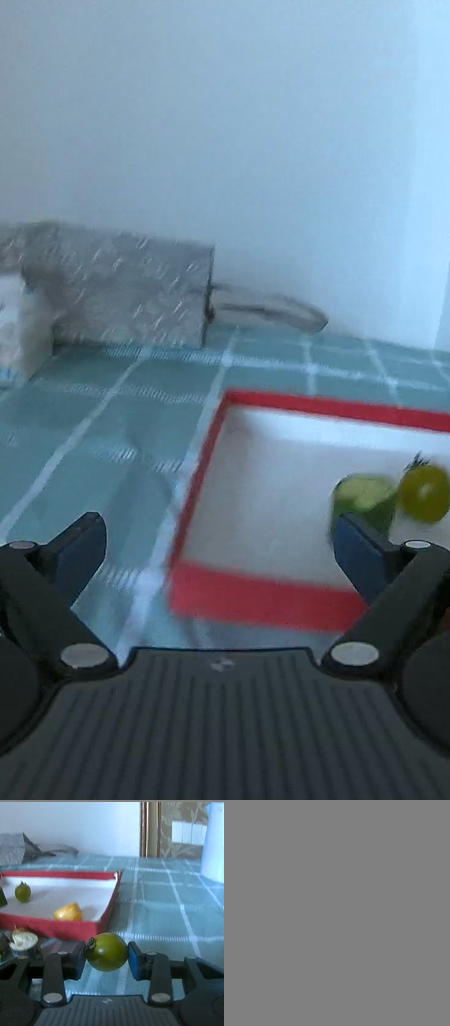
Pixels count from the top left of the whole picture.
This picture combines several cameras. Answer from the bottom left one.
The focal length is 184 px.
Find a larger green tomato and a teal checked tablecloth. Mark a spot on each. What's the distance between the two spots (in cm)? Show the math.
Larger green tomato: pixel (107, 955), depth ≈ 12.5 cm
Teal checked tablecloth: pixel (199, 916), depth ≈ 28.3 cm
Gap in the image plane ≈ 15.6 cm
Depth gap = 28.3 - 12.5 = 15.8 cm
Distance = √(gap in the image plane² + depth gap²) = √(15.6² + 15.8²) = 22.2 cm
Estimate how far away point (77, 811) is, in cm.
79.2
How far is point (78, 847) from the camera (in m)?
0.86
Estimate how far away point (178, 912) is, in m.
0.30
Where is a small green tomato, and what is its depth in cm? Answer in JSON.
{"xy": [23, 892], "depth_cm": 32.7}
